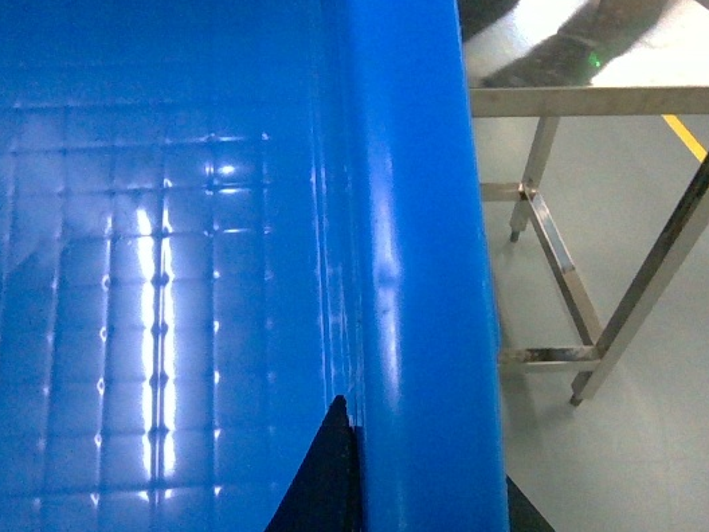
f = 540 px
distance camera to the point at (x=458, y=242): 7 centimetres.
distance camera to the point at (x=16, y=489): 20 centimetres.
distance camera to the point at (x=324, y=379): 22 centimetres.
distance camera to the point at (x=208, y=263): 23 centimetres.
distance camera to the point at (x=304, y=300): 23 centimetres.
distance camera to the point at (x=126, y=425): 21 centimetres.
